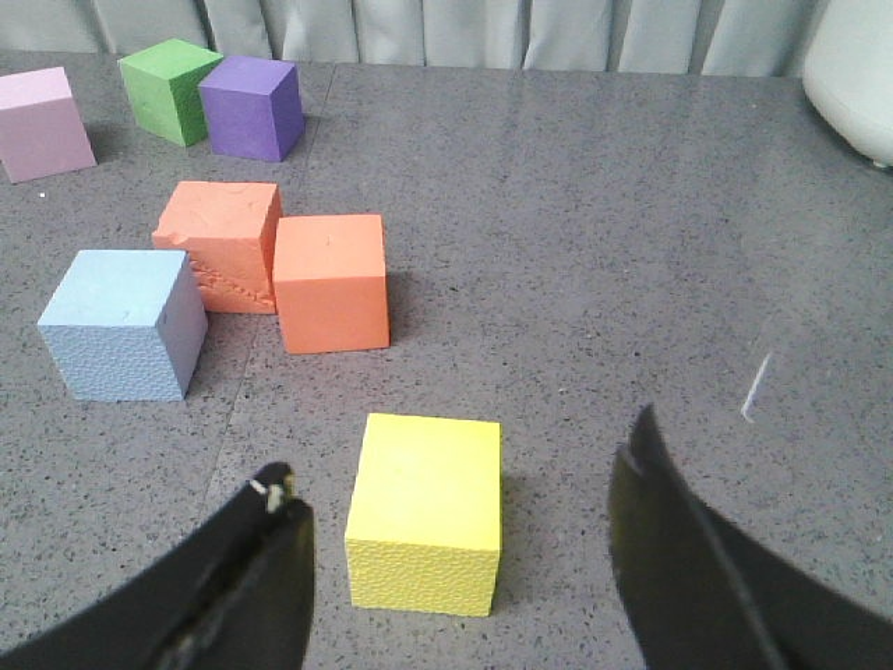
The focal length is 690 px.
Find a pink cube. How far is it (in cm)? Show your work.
Pixel: (45, 140)
Edges: (29, 72), (50, 173)
Span in the image = sqrt((50 - 29)^2 + (173 - 72)^2) = 103 px
Physical span ≈ 8.0 cm
Depth = focal length * physical span / span in the image = 690 * 8.0 / 103 = 53.6 cm
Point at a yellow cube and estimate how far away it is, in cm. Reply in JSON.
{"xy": [423, 538], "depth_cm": 26.4}
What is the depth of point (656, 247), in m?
0.50
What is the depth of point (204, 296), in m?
0.43
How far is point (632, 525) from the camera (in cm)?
10.3
